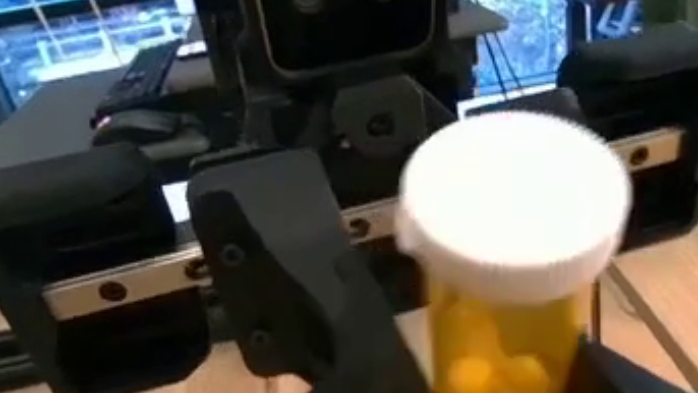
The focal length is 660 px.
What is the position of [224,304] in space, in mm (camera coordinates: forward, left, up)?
(163, 30, -26)

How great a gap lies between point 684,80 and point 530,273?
0.443 feet

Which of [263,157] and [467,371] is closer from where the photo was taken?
[467,371]

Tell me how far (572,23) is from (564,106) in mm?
2373

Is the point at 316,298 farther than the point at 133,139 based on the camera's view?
No

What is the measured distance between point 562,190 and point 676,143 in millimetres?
121

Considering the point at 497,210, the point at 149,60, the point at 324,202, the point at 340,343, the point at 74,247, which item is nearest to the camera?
the point at 497,210

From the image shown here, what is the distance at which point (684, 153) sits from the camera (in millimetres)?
178

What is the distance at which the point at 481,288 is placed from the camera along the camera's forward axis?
76 mm

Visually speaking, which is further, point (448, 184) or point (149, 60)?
point (149, 60)

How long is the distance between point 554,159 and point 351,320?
55 mm

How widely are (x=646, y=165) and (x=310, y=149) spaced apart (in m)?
0.092

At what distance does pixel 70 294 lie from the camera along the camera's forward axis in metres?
0.163

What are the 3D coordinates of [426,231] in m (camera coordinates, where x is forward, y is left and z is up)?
(0.078, -0.009, -0.004)

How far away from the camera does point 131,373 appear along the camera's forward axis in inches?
6.99

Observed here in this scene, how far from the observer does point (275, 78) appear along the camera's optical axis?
0.555 feet

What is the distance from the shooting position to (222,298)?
0.159 m

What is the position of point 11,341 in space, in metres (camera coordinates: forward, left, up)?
(0.610, 0.296, -0.129)

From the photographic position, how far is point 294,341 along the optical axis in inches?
5.90

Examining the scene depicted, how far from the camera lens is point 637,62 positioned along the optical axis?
171 millimetres

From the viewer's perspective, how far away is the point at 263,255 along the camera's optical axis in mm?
140

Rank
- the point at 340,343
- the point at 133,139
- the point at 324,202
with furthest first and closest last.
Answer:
the point at 133,139 → the point at 324,202 → the point at 340,343
